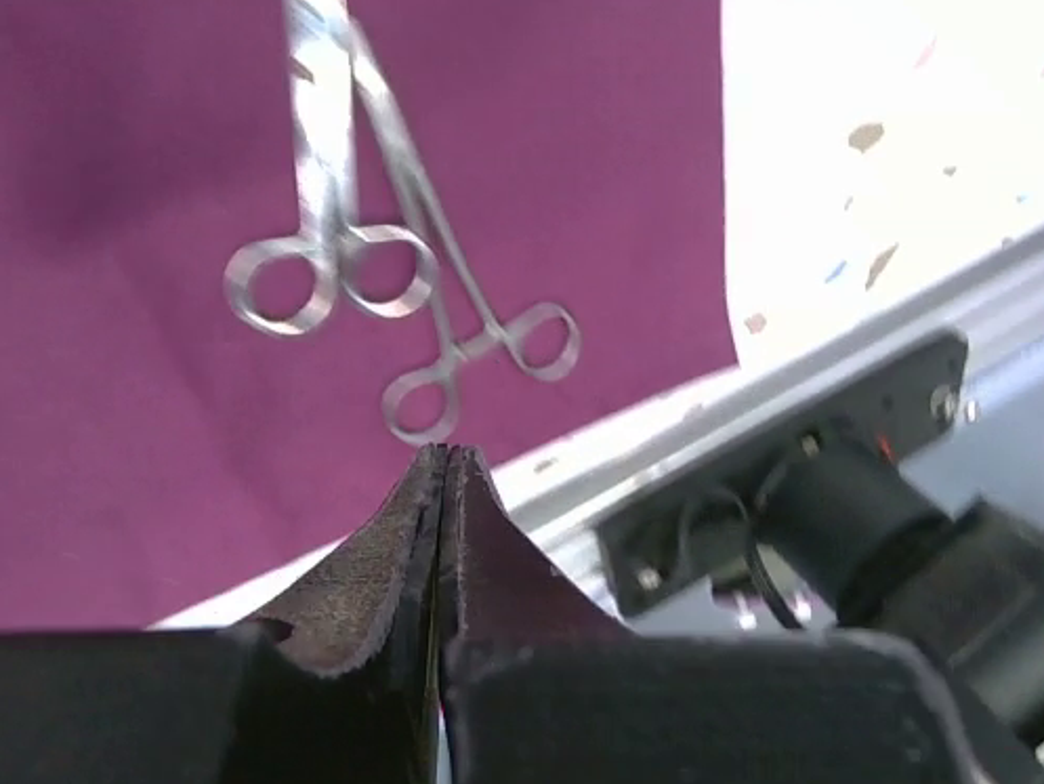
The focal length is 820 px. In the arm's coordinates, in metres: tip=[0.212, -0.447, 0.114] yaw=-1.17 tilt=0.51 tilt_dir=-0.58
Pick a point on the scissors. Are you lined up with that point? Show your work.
Scissors: at (330, 240)
Spot straight below the gripper: (313, 229)
Error right in the image ≈ 0.004 m
Error up in the image ≈ -0.004 m
Image right, in the arm's axes = (cos(yaw), sin(yaw)) = (cos(-1.17), sin(-1.17)) = (0.390, -0.921)
Image up, in the arm's axes = (-sin(yaw), cos(yaw)) = (0.921, 0.390)
Move = error right × image right + error up × image up = 0.004 × (0.390, -0.921) + (-0.004) × (0.921, 0.390) = (-0.002, -0.005) m
Goal = tip + move = (0.212, -0.447) + (-0.002, -0.005) = (0.210, -0.452) m
Length of the move = √((-0.002)² + (-0.005)²) = 0.005 m
Lined up (within 0.02 m)? 0.005 < 0.02, so yes
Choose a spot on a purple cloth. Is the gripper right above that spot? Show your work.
Purple cloth: at (55, 436)
Spot straight below the gripper: (313, 229)
Error right in the image ≈ -0.077 m
Error up in the image ≈ -0.046 m
Image right, in the arm's axes = (cos(yaw), sin(yaw)) = (cos(-1.17), sin(-1.17)) = (0.390, -0.921)
Image up, in the arm's axes = (-sin(yaw), cos(yaw)) = (0.921, 0.390)
Move = error right × image right + error up × image up = -0.077 × (0.390, -0.921) + (-0.046) × (0.921, 0.390) = (-0.072, 0.053) m
Goal = tip + move = (0.212, -0.447) + (-0.072, 0.053) = (0.140, -0.394) m
Length of the move = √((-0.072)² + 0.053²) = 0.089 m
Lined up (within 0.02 m)? 0.089 ≥ 0.02, so no
